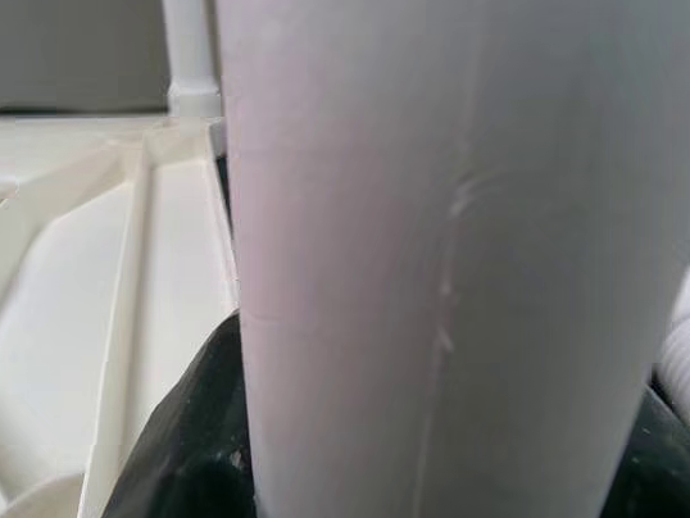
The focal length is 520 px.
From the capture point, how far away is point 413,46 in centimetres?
4.3

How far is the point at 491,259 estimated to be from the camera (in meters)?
0.048

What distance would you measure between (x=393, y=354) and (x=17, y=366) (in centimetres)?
23.8

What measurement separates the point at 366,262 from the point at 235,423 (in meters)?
0.026

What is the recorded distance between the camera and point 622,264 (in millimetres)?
51

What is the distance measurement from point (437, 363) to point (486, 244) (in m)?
0.013

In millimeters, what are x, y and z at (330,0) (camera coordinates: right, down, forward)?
(-1, -22, 43)

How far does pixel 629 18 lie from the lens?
4.2 cm

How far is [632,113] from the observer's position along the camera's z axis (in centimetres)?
4.5

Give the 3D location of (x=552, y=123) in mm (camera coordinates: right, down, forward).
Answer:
(18, -12, 44)

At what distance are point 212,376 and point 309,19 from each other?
1.73 inches

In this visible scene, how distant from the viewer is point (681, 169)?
1.92 inches

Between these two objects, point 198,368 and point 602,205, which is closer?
point 602,205

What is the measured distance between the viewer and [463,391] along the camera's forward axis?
54 millimetres

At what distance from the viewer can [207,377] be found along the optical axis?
0.217 ft

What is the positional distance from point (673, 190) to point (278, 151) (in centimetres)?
3.8

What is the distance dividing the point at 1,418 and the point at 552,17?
23.3 centimetres

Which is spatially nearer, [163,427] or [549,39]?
[549,39]

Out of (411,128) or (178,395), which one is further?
(178,395)

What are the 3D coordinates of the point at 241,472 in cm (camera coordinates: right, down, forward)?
(-1.2, 2.4, 5.8)

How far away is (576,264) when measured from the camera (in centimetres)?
4.9
